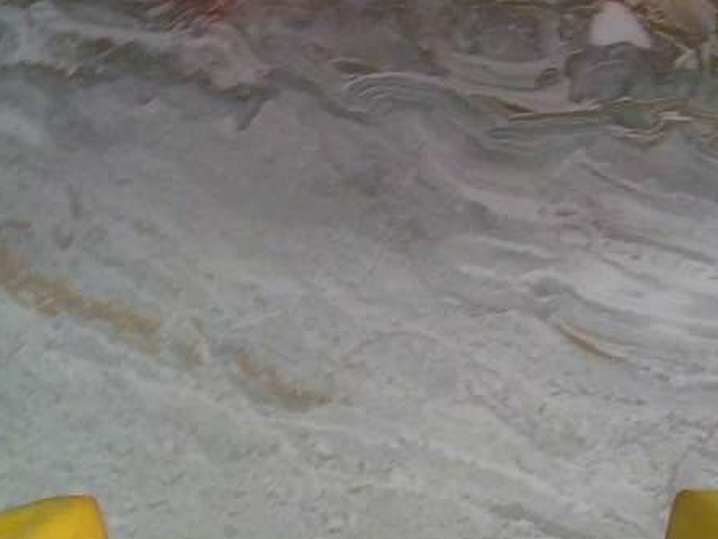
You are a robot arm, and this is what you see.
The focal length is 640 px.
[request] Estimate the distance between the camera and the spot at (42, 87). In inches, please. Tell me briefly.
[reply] Close to 7.8 inches.
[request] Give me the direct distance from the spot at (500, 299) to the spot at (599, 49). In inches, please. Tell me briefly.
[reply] It's about 3.8 inches.
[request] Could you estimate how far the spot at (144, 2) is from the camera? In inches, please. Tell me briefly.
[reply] I'd estimate 8.2 inches.
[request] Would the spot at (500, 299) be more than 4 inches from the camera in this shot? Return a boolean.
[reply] true
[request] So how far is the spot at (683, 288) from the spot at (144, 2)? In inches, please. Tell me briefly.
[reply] ~7.8 inches
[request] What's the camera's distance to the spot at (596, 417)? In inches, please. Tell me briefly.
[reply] It's roughly 7.6 inches from the lens.
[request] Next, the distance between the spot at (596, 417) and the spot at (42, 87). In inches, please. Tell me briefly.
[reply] My estimate is 7.9 inches.
